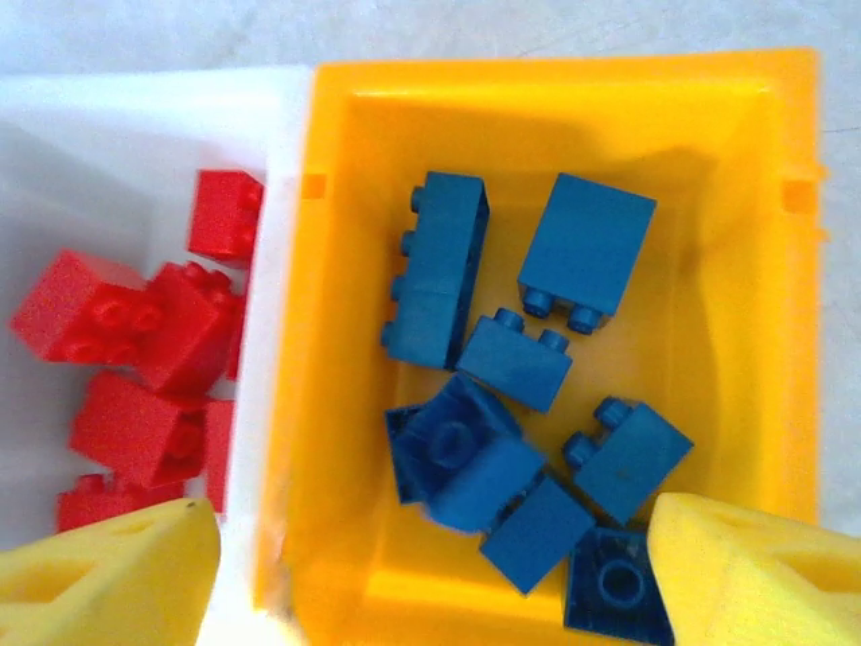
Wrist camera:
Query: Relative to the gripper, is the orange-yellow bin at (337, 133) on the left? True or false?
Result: true
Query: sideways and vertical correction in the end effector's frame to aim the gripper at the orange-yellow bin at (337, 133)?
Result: 0.024 metres to the left / 0.057 metres up.
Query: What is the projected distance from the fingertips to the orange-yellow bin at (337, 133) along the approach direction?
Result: Approximately 0.076 metres.
